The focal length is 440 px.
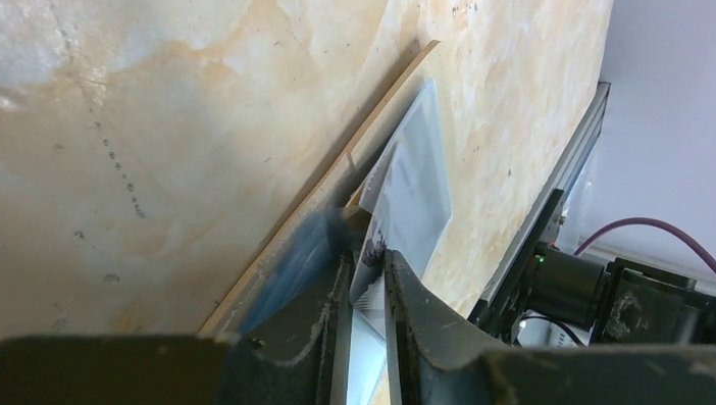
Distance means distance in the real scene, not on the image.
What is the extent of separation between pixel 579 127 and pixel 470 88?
14.16 inches

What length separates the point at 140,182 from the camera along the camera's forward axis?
0.289 feet

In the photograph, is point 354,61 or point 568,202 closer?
point 354,61

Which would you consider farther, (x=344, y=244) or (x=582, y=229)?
(x=582, y=229)

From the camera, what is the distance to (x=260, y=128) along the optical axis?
0.360ft

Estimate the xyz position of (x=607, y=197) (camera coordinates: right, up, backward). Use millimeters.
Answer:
(387, 8, -673)

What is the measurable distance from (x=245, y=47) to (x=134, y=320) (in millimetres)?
65

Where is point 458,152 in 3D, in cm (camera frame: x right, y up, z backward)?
(5.0, 2.5, -22.0)

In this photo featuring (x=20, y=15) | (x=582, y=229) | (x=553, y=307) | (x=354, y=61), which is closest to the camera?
(x=20, y=15)

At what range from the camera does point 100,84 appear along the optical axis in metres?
0.08

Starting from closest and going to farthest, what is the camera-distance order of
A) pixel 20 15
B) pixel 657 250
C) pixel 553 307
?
pixel 20 15 → pixel 553 307 → pixel 657 250

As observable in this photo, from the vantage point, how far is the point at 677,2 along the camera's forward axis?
47.5 centimetres

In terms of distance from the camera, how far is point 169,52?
0.09 meters

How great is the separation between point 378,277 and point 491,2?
0.455 feet

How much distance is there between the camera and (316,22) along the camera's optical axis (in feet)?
0.38

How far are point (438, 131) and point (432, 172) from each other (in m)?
0.02

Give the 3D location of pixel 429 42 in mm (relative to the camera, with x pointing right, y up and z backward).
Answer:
(27, 60, -165)

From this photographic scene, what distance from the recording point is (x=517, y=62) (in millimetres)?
254

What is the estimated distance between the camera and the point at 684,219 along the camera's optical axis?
0.62m

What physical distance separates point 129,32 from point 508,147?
249mm

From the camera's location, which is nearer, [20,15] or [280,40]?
[20,15]

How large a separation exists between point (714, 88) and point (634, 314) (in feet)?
1.14

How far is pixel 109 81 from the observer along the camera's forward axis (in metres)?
0.08
